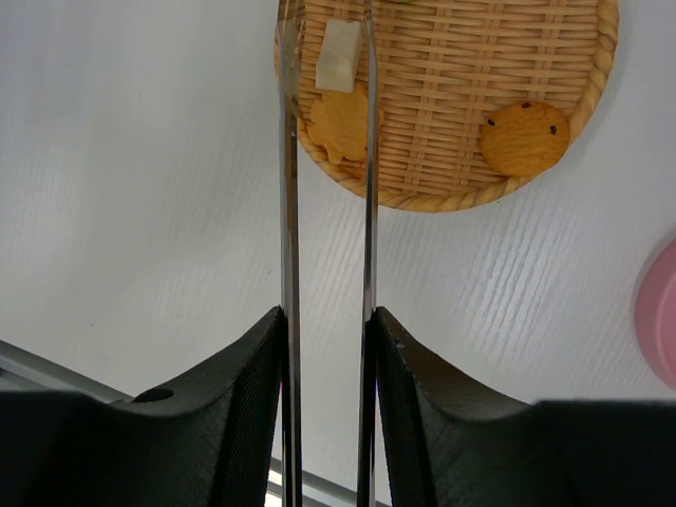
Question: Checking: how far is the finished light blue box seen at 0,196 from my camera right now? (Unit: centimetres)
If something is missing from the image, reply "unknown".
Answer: unknown

